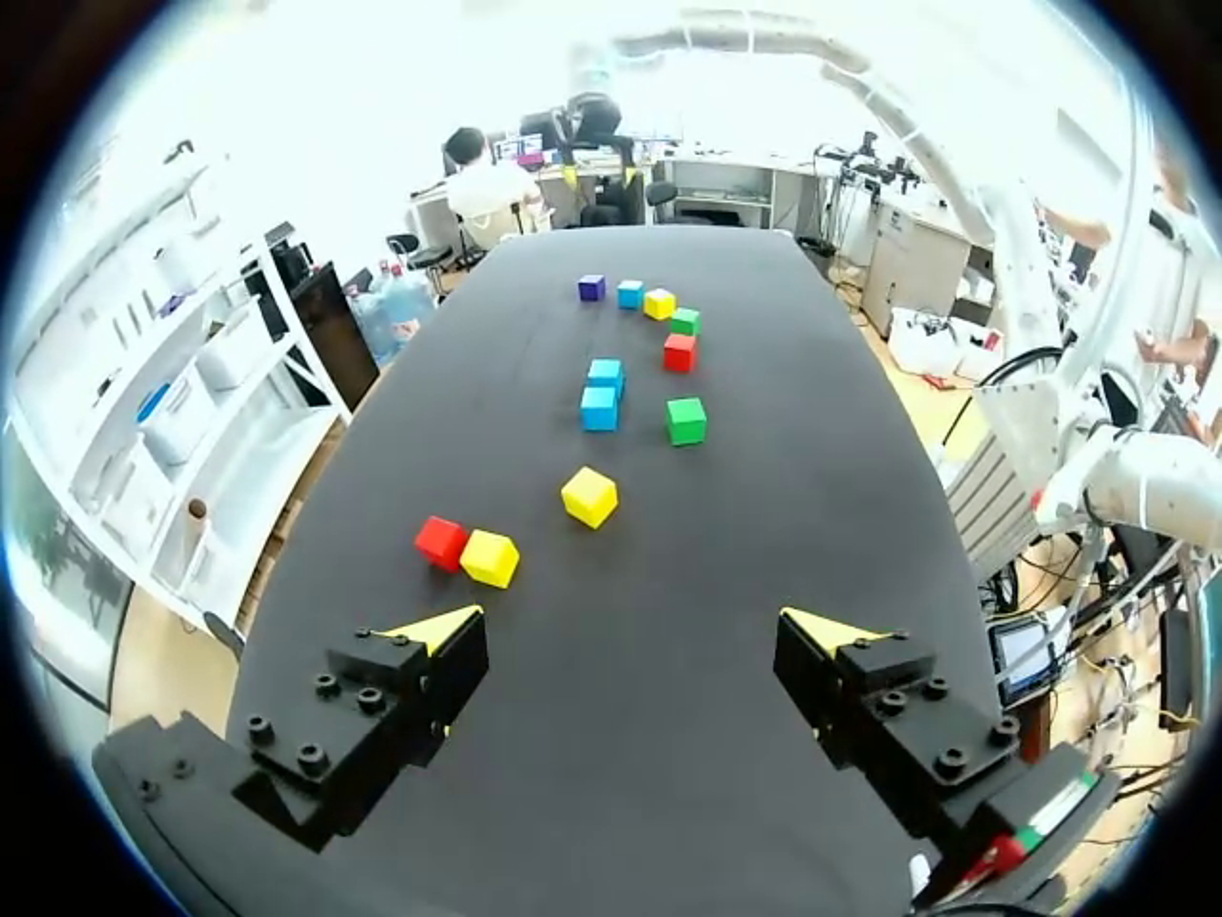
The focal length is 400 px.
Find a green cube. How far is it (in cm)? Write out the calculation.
Location: (684, 411)
Edges: (684, 398), (689, 443)
Size in pixels = √((689 - 684)² + (443 - 398)²) = 45 px
Real size ≈ 4.2 cm
Depth = focal length × real size / size in pixels = 400 × 4.2 / 45 = 37.3 cm
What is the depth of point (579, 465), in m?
0.36
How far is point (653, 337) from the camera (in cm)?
49.3
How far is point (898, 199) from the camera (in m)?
1.45
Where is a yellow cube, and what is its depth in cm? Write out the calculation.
Location: (587, 495)
Edges: (572, 515), (608, 478)
Size in pixels = √((608 - 572)² + (515 - 478)²) = 52 px
Real size ≈ 4.1 cm
Depth = focal length × real size / size in pixels = 400 × 4.1 / 52 = 31.5 cm
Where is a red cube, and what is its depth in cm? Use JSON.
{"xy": [443, 539], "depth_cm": 28.4}
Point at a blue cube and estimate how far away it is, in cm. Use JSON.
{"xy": [600, 402], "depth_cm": 37.2}
